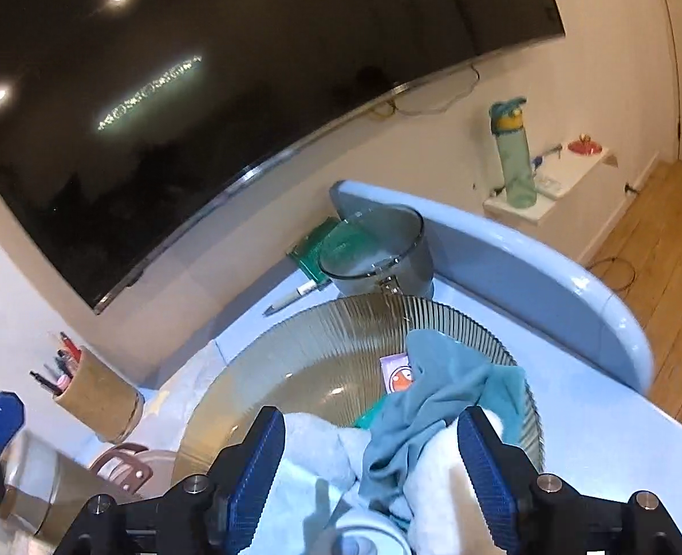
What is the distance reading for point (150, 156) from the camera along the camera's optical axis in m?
0.314

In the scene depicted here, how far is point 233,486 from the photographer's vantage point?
0.071m

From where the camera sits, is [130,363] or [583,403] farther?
[130,363]

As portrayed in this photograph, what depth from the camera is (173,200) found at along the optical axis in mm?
342

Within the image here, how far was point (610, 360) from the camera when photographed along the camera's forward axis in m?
0.210

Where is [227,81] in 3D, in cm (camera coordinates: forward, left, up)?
(32.4, 12.4, 21.2)

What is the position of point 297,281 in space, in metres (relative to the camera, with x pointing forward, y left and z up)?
(0.486, 0.060, -0.006)

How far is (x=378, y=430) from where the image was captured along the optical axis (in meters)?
0.192

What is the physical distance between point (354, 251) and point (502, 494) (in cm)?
39.3

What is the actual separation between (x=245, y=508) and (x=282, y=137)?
377 mm

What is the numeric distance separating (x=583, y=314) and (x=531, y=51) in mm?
753

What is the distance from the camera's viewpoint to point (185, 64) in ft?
0.966

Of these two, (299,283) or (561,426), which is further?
(299,283)

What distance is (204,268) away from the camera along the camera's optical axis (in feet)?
1.610

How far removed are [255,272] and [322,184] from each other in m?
0.169

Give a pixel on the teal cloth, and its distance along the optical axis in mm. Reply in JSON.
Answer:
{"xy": [421, 404], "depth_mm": 194}

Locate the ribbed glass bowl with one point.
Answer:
(306, 334)

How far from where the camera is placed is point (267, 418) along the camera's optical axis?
0.344 feet

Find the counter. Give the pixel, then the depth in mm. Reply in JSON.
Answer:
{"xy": [621, 432], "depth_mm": 178}

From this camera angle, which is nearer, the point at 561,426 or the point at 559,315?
the point at 561,426
